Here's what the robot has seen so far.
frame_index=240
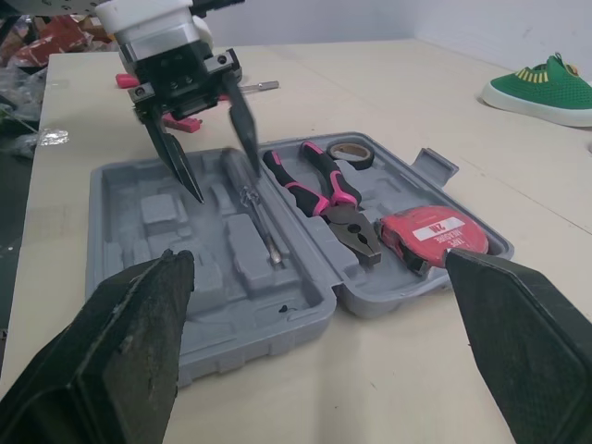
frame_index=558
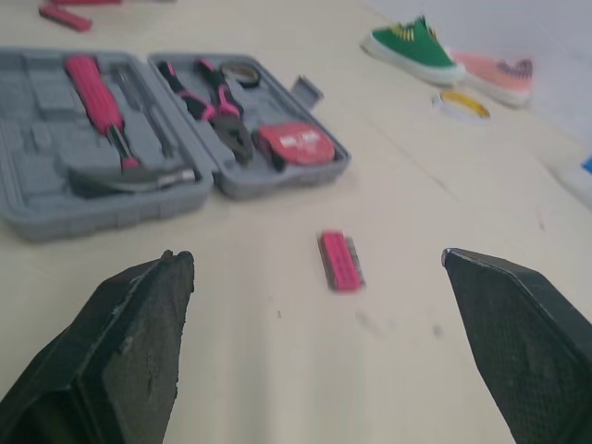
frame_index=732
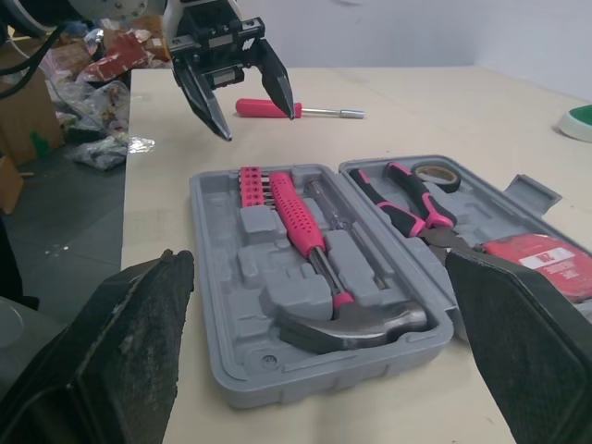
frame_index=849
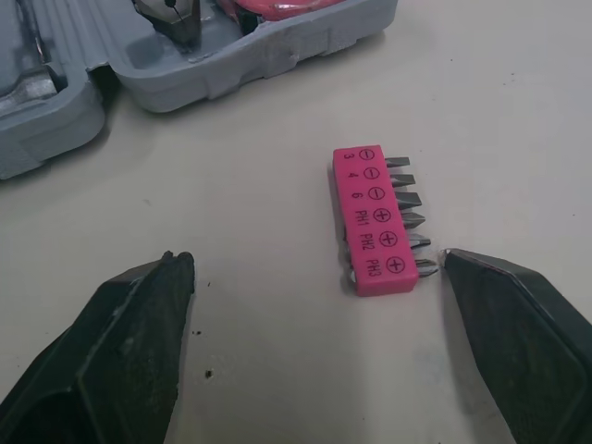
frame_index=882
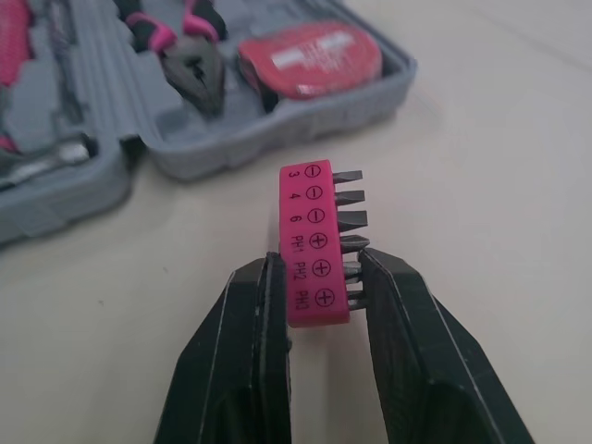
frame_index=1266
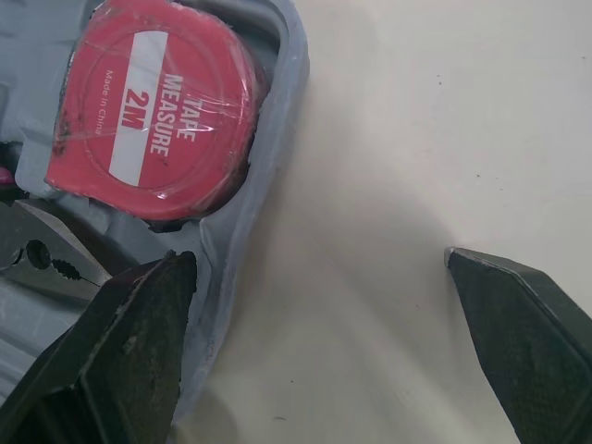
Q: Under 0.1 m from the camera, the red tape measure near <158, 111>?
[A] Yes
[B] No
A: A
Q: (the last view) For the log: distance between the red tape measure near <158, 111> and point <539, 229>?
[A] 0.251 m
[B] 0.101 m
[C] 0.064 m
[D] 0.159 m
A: B
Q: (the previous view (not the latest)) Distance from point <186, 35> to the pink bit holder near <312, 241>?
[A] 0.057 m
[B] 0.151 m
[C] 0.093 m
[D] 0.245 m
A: B
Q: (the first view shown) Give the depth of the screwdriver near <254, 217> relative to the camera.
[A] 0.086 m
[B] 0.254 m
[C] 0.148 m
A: B
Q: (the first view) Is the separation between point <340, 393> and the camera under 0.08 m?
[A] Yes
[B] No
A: B
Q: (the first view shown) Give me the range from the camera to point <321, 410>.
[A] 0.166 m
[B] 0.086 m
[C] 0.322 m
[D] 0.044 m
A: A
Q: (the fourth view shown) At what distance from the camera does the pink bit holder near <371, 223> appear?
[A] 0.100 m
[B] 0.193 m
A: A
